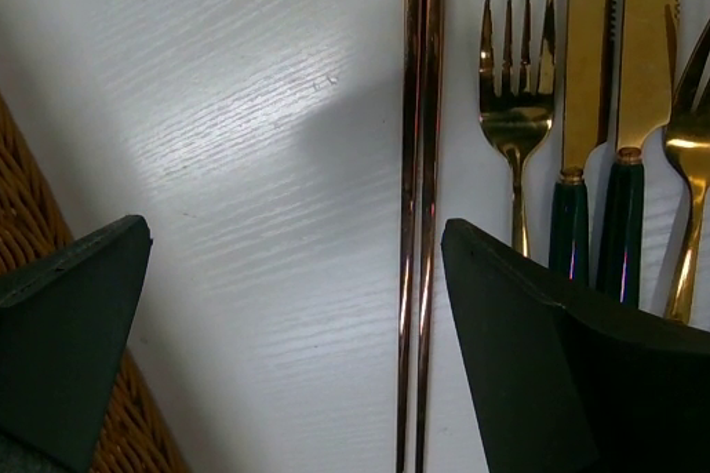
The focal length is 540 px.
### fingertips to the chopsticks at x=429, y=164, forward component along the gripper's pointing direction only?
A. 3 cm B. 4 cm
B

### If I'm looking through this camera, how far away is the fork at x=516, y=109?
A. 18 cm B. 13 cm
A

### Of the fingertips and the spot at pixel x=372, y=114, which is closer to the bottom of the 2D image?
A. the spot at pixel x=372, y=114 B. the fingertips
B

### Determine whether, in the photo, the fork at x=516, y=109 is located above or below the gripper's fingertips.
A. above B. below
A

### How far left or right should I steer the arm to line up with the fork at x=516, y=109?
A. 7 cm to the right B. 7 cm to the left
A

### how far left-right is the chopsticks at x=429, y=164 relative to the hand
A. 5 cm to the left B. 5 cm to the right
B

